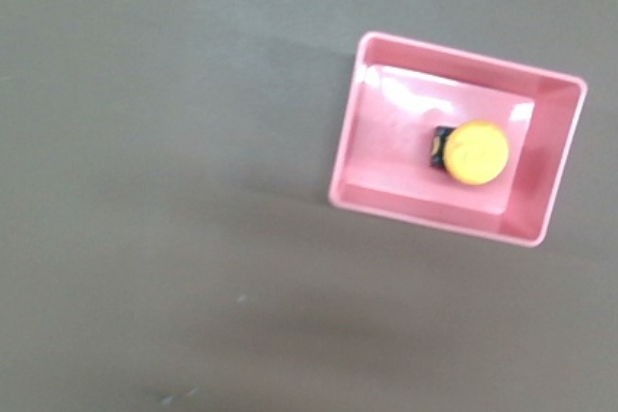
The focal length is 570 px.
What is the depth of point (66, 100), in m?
0.418
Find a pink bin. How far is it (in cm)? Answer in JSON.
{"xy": [415, 88], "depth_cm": 41.6}
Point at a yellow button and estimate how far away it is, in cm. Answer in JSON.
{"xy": [476, 147], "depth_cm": 34.8}
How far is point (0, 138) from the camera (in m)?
0.424
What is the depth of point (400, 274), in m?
0.452
